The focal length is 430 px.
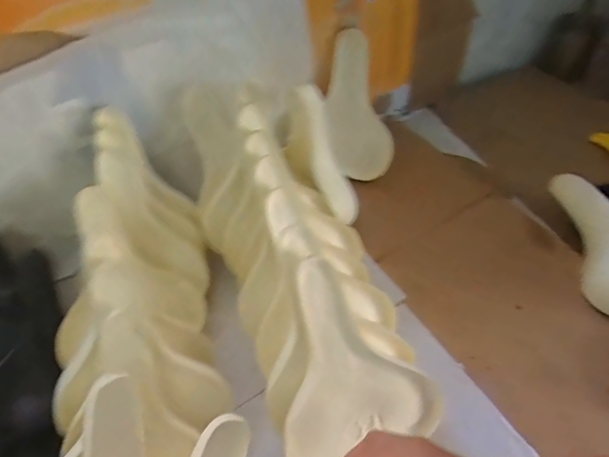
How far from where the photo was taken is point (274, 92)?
0.697m

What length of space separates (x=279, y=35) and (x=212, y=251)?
351mm

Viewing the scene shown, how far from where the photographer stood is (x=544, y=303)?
623mm

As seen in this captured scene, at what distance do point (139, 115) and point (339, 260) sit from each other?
0.385m

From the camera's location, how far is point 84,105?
25.60 inches

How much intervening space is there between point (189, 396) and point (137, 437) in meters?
0.081

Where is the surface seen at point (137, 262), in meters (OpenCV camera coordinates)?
(-0.226, 0.045, 0.580)

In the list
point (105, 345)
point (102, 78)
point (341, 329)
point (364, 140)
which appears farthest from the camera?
point (364, 140)

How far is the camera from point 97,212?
58.0 cm

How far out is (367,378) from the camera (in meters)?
0.507

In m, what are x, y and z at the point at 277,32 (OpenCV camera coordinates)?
(-0.041, -0.301, 0.661)

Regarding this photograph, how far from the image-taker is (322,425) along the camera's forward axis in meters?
0.508

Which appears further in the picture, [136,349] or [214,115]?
[214,115]

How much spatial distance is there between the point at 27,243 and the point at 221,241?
0.332 meters

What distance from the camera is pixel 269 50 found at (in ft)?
2.191

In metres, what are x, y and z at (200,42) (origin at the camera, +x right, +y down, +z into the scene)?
(-0.152, -0.274, 0.631)

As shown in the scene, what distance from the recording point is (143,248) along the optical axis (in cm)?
60.9

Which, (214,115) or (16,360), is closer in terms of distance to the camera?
(16,360)

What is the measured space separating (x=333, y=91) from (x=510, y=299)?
0.452 m

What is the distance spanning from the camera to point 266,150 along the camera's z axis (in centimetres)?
59.9

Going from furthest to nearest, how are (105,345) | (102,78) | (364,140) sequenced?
(364,140), (102,78), (105,345)

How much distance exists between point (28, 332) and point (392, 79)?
0.761 metres

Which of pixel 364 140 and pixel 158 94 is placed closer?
pixel 158 94
